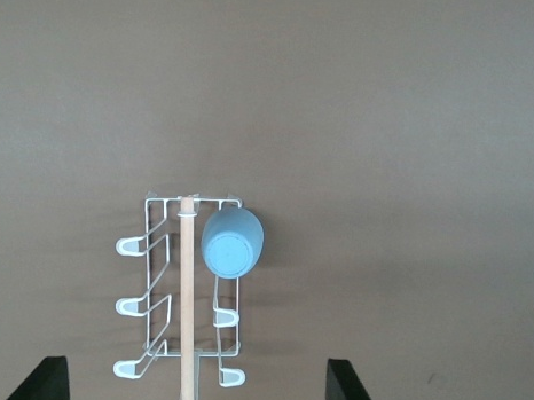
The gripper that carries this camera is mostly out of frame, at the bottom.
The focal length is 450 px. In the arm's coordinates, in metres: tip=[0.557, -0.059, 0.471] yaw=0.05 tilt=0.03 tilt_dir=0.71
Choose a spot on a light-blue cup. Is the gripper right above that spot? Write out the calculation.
Light-blue cup: pixel (233, 238)
Spot straight below the gripper: (209, 255)
Offset right in the image ≈ 0.026 m
Offset up in the image ≈ 0.018 m
Image right, in the arm's axes = (cos(yaw), sin(yaw)) = (cos(0.05), sin(0.05)) = (0.999, 0.050)
Image up, in the arm's axes = (-sin(yaw), cos(yaw)) = (-0.050, 0.999)
Move = offset right * image right + offset up * image up = 0.026 * (0.999, 0.050) + 0.018 * (-0.050, 0.999) = (0.025, 0.019) m
Target = tip + move = (0.557, -0.059) + (0.025, 0.019) = (0.582, -0.040) m
Distance to move = sqrt(0.025^2 + 0.019^2) = 0.031 m
Lined up (within 0.02 m)? 0.031 >= 0.02, so no
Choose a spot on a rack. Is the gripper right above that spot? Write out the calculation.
Rack: pixel (133, 305)
Spot straight below the gripper: (209, 255)
Offset right in the image ≈ -0.086 m
Offset up in the image ≈ -0.056 m
Image right, in the arm's axes = (cos(yaw), sin(yaw)) = (cos(0.05), sin(0.05)) = (0.999, 0.050)
Image up, in the arm's axes = (-sin(yaw), cos(yaw)) = (-0.050, 0.999)
Move = offset right * image right + offset up * image up = -0.086 * (0.999, 0.050) + (-0.056) * (-0.050, 0.999) = (-0.083, -0.060) m
Target = tip + move = (0.557, -0.059) + (-0.083, -0.060) = (0.474, -0.119) m
Distance to move = sqrt((-0.083)^2 + (-0.060)^2) = 0.102 m
Lined up (within 0.02 m)? 0.102 >= 0.02, so no
